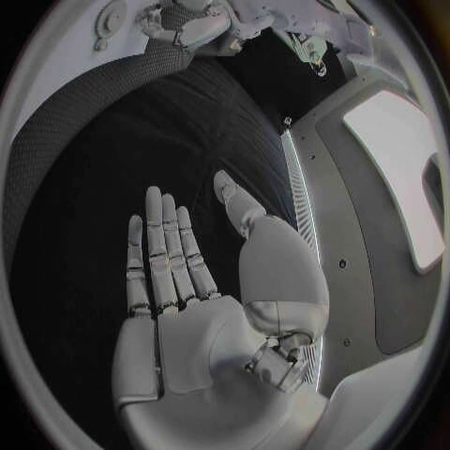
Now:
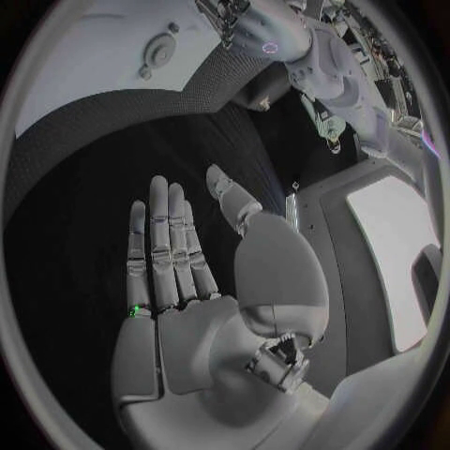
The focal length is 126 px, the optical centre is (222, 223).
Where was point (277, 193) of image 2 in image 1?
[270, 135]
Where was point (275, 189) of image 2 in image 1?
[268, 131]
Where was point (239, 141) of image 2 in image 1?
[219, 93]
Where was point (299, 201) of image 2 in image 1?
[295, 135]
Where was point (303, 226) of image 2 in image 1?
[303, 159]
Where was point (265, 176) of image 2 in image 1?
[255, 120]
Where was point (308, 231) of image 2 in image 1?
[310, 162]
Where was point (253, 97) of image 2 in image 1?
[221, 42]
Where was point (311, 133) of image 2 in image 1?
[292, 61]
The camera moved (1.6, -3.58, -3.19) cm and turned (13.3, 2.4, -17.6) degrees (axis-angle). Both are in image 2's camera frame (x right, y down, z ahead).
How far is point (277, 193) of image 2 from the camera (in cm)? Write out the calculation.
Same point in image 1: (270, 135)
Lens distortion: too large to triangulate
Depth by eye ≈ 202.6 cm
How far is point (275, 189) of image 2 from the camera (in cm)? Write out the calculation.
Same point in image 1: (268, 131)
Lens distortion: too large to triangulate
Depth by eye ≈ 197.6 cm
